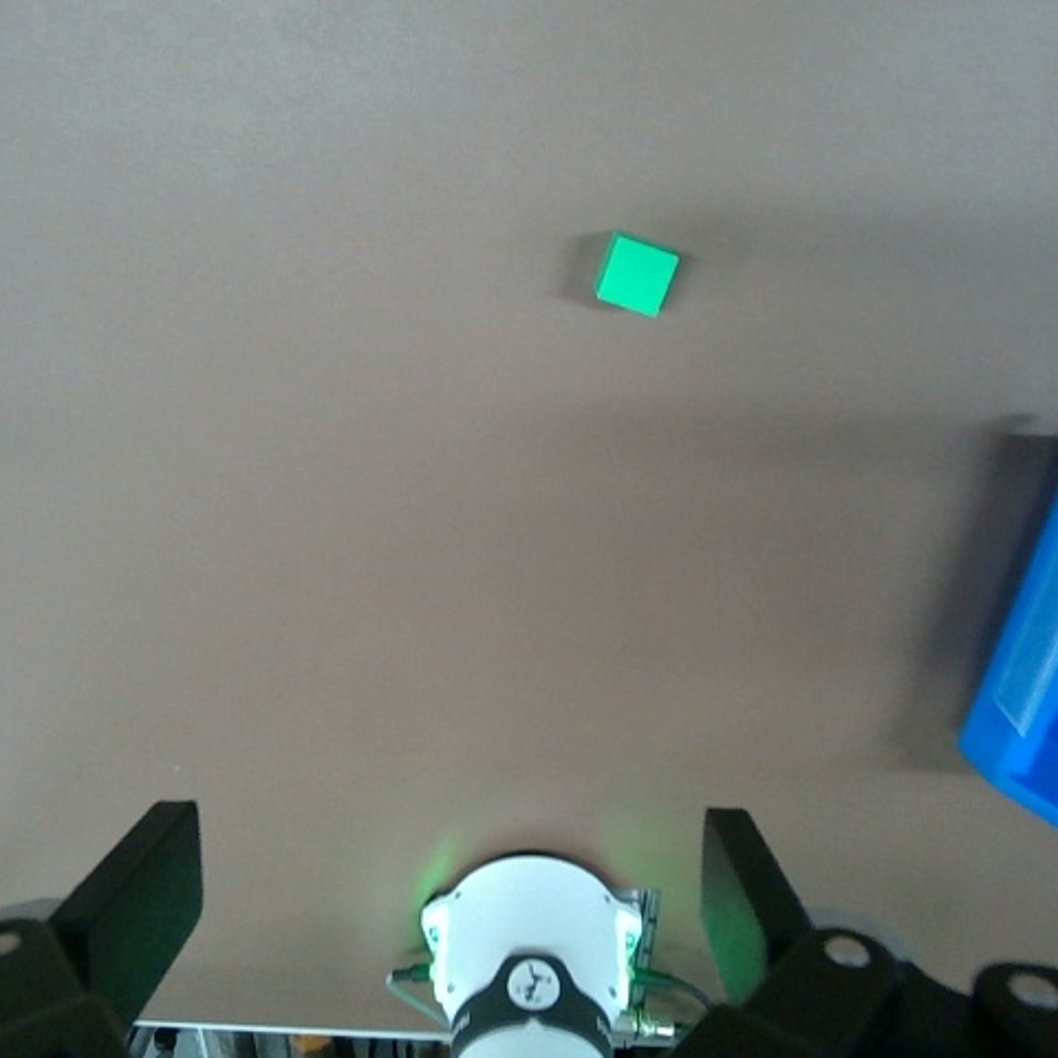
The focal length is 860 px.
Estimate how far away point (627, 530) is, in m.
0.568
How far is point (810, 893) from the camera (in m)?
0.703
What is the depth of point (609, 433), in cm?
53.9
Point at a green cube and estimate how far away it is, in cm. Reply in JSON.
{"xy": [635, 276], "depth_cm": 46.9}
